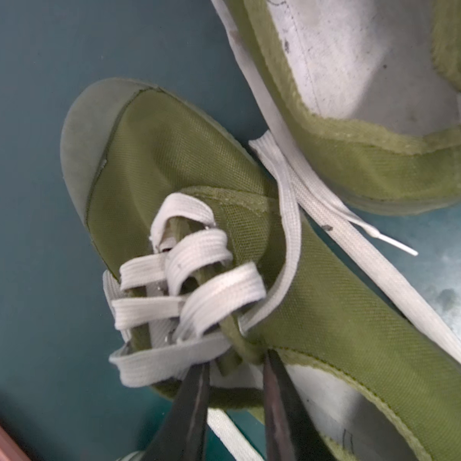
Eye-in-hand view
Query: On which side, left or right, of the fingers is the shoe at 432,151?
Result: Right
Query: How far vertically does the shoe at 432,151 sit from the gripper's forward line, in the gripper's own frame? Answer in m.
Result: Up by 0.07 m
